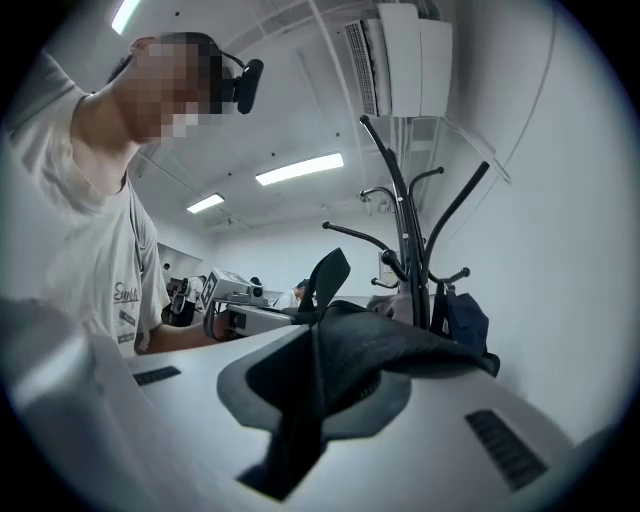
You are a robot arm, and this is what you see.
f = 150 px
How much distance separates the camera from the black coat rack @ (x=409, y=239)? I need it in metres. About 0.280 metres
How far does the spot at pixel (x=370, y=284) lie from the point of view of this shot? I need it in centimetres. About 236.1 centimetres
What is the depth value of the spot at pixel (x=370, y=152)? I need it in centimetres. About 175.3 centimetres
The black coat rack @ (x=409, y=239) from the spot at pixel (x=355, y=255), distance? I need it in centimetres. About 234.2 centimetres
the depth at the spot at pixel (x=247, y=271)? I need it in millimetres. About 3219 millimetres
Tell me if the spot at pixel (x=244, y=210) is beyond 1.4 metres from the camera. Yes
